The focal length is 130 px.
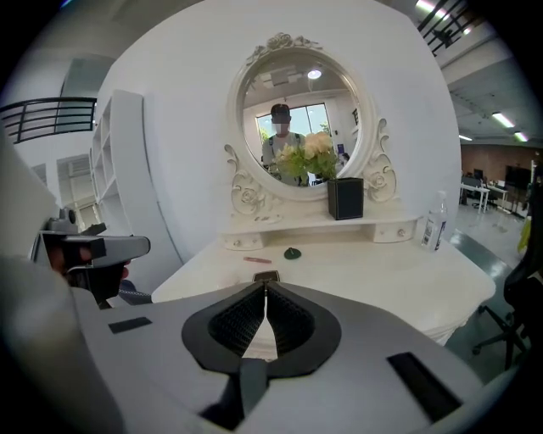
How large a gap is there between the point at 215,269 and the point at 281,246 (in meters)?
0.24

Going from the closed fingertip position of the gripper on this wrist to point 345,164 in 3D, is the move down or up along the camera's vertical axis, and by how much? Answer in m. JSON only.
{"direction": "up", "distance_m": 0.249}

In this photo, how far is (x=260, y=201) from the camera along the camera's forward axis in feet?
1.71

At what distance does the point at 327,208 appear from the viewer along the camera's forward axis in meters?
0.46

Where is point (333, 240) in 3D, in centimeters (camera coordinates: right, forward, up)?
(22.5, 43.0, -7.8)

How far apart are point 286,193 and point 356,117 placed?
0.39 meters

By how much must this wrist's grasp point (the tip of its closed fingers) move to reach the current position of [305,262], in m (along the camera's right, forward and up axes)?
(0.110, 0.247, -0.074)

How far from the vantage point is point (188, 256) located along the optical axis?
82.5 centimetres

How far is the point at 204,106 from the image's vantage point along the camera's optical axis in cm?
42.8

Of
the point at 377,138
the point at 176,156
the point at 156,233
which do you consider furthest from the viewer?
the point at 156,233

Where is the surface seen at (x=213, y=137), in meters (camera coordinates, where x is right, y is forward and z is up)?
(-0.245, 0.475, 0.350)

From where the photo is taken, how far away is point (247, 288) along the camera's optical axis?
9.2 cm

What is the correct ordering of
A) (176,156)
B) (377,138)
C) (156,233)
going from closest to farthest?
(377,138) < (176,156) < (156,233)

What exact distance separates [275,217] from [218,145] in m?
0.39

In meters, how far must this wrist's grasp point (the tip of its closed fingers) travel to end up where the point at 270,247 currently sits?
0.37

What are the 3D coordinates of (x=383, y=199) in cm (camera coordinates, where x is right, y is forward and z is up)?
(42.5, 38.6, 7.1)

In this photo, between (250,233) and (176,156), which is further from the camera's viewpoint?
(176,156)

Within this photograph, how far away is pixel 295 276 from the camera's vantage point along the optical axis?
0.31 meters

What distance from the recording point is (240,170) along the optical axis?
1.602ft

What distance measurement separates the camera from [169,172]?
0.61 metres

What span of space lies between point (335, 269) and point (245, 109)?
2.087 ft

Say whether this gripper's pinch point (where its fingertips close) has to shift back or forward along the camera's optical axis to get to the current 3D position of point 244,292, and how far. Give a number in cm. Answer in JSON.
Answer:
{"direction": "back", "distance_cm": 2.1}

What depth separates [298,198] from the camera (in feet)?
1.54

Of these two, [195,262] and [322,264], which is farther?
[195,262]

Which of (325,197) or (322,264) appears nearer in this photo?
(322,264)

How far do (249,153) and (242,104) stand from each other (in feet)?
0.69

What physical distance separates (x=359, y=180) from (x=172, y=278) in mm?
678
